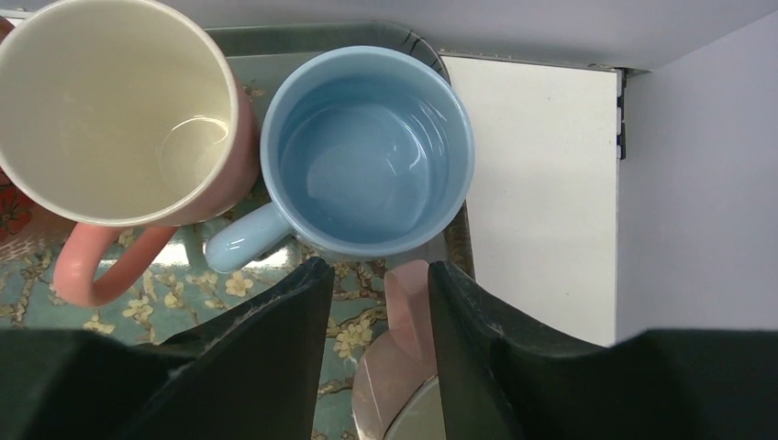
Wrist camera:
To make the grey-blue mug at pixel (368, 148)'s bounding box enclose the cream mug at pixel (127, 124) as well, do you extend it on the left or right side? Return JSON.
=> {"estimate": "left"}
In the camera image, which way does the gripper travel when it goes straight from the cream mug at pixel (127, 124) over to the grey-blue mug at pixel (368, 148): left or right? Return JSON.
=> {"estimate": "right"}
